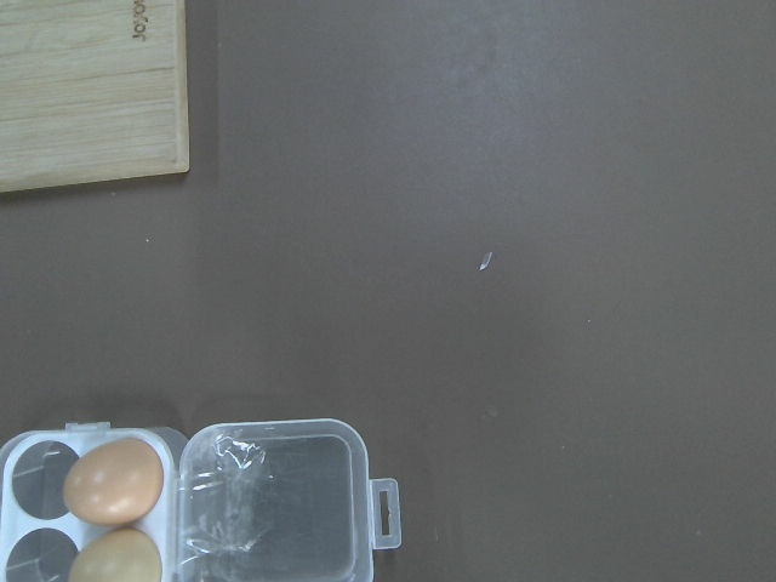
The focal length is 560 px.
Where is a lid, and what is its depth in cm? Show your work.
Position in the image: (279, 500)
Edges: (178, 500), (398, 500)
Size in pixels = 398 - 178 = 220 px
True size ≈ 11.8 cm
Distance from the camera = focal length · true size / size in pixels = 560 · 11.8 / 220 = 30.0 cm
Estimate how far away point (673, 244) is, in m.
0.34
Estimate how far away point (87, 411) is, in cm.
34.4
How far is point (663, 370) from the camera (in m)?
0.33
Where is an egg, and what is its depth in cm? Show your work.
Position in the image: (114, 484)
Edges: (104, 445), (123, 522)
Size in pixels = √((123 - 104)² + (522 - 445)²) = 79 px
True size ≈ 4.1 cm
Distance from the camera = focal length · true size / size in pixels = 560 · 4.1 / 79 = 29.1 cm
